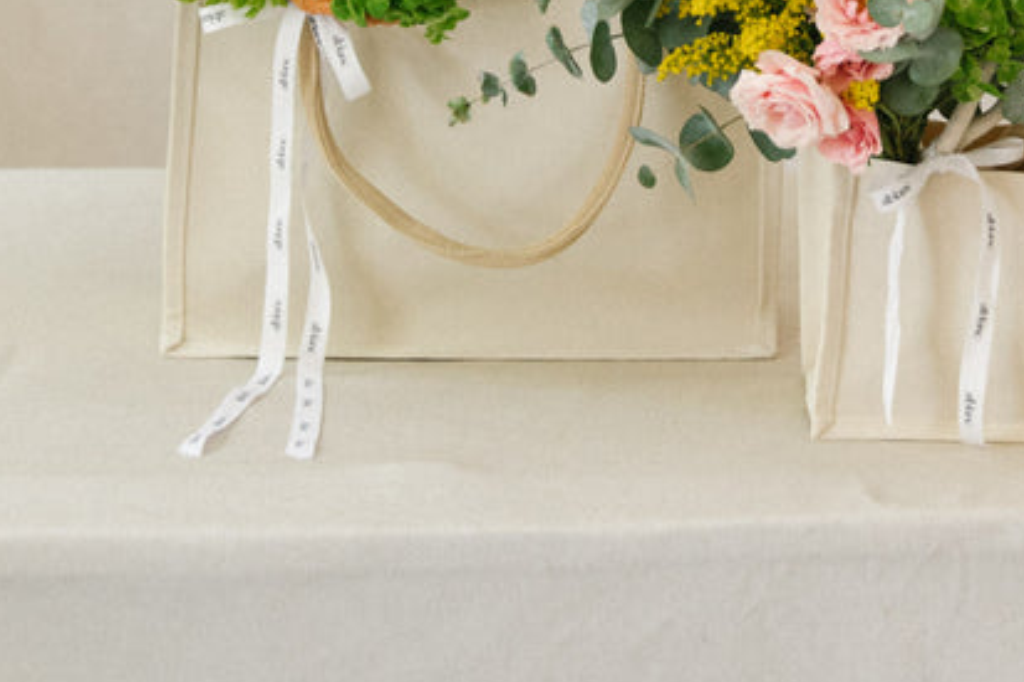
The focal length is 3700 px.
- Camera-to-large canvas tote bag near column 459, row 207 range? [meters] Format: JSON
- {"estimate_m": 1.86}
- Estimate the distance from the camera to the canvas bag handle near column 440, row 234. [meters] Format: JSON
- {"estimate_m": 1.85}
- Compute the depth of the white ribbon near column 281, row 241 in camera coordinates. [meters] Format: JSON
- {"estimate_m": 1.84}
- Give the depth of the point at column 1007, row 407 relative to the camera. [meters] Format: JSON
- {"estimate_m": 1.77}
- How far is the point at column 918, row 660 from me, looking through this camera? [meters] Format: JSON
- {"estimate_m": 1.67}
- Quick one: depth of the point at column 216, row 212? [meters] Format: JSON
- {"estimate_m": 1.86}
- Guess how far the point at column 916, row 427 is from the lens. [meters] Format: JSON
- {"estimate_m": 1.77}
